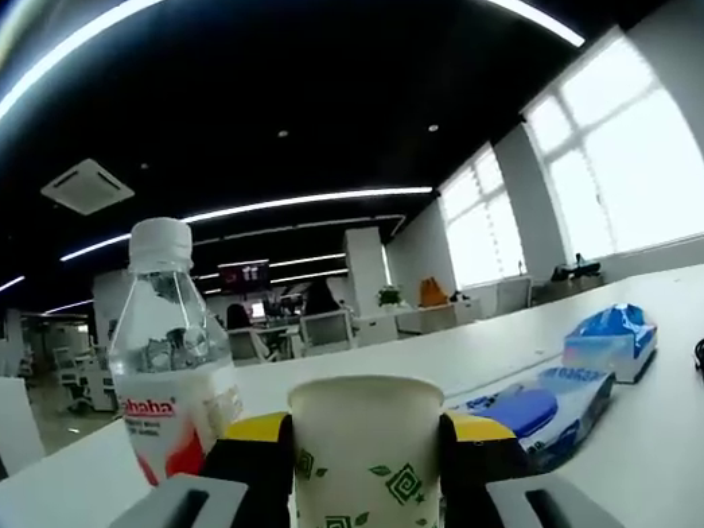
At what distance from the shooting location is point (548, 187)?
232.4cm

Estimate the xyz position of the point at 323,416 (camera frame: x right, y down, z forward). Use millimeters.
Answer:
(-10, 51, 87)

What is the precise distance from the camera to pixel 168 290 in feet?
0.337

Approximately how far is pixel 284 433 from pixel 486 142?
397.5 cm

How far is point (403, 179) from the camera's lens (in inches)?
172.37

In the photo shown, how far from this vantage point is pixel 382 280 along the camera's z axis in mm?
5456

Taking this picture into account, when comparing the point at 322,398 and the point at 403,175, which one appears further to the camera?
the point at 403,175

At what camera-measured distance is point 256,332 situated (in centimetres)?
246.8

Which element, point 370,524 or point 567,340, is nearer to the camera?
point 370,524

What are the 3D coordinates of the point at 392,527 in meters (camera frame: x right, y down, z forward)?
(0.011, 0.086, 0.063)

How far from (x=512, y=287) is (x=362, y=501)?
8.531 ft

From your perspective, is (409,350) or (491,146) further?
(491,146)

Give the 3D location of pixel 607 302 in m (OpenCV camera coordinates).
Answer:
(0.772, 0.102, 0.599)

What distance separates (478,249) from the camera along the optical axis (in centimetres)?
379.7

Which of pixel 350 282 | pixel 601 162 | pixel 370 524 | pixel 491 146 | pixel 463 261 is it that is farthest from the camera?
pixel 350 282

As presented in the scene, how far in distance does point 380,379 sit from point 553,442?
14.9 centimetres

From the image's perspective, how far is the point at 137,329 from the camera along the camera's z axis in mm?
88

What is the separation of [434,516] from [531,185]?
3279 millimetres

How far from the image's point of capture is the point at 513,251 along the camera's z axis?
9.986ft

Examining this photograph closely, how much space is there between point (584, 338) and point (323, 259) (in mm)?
5509

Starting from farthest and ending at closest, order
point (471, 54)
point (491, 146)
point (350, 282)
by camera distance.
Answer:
1. point (350, 282)
2. point (491, 146)
3. point (471, 54)

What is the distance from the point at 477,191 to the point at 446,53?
83.68 inches

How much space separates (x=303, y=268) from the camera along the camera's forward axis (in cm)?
554.5
